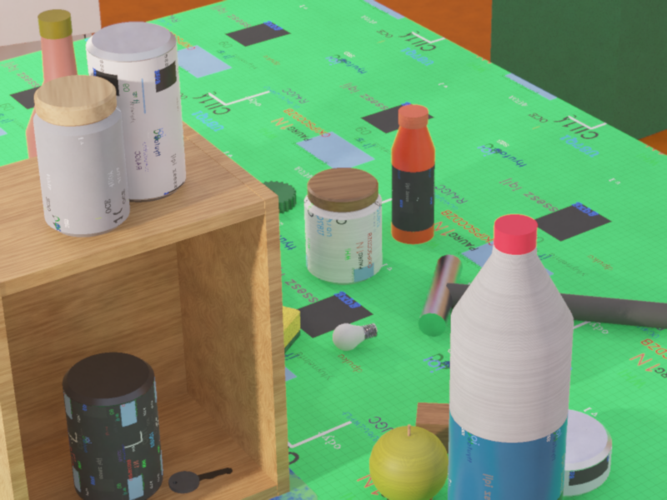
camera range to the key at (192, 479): 1.46 metres
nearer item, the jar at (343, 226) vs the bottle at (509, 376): The bottle
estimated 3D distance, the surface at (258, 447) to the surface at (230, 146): 0.62 metres
